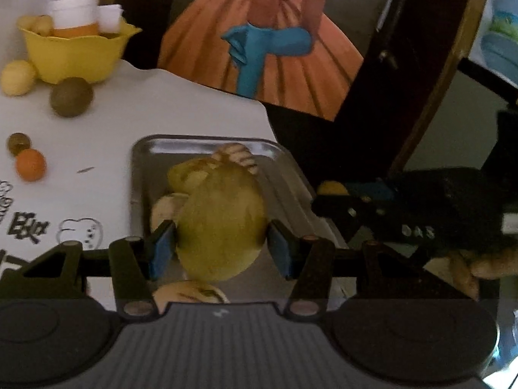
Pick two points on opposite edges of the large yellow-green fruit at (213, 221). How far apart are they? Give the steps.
True size ≈ 4.6 cm
Opposite edges: (177, 221), (267, 222)
Size in the image = √((267 - 177)² + (222 - 221)²) = 90 px
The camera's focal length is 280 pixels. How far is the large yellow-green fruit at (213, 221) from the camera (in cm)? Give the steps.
Depth = focal length · true size / size in the image = 280 · 4.6 / 90 = 14.3 cm
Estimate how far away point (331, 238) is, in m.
0.270
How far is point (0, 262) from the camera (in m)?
0.161
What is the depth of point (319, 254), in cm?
8.9
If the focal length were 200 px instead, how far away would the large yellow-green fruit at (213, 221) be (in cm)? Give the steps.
Depth = focal length · true size / size in the image = 200 · 4.6 / 90 = 10.2 cm
